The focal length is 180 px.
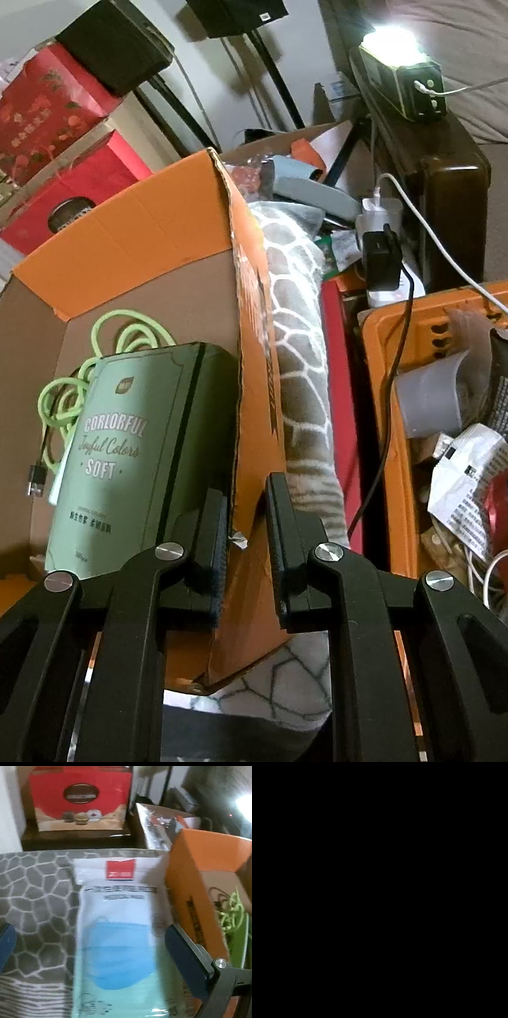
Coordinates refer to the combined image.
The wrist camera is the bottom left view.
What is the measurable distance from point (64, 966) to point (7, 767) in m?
0.602

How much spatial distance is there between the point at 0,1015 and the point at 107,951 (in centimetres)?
16.9

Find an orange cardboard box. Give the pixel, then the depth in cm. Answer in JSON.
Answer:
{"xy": [193, 867], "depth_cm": 22.9}

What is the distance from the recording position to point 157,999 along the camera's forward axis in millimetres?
193

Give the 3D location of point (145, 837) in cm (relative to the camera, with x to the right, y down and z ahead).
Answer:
(7.1, -18.5, 59.7)

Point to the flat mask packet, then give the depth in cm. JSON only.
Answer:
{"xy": [115, 942], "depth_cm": 21.9}

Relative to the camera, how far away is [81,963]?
0.666 feet

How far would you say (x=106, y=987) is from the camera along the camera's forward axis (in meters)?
0.189

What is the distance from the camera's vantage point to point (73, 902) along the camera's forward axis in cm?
26.4

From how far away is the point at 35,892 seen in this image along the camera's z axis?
0.259 m

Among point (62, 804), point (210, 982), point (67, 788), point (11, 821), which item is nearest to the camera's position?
point (210, 982)

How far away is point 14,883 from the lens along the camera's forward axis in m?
0.259

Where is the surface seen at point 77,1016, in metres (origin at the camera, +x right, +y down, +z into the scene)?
(-0.047, 0.146, 0.166)

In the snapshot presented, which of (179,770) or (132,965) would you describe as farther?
(179,770)

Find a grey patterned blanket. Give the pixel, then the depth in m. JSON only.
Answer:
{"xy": [32, 896], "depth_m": 0.255}

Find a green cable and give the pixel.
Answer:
(230,913)

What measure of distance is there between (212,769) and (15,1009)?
120.7cm

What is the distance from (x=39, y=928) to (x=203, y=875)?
0.318 m

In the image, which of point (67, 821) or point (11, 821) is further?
point (67, 821)

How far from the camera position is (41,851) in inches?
12.01

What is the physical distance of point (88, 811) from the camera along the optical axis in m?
0.571
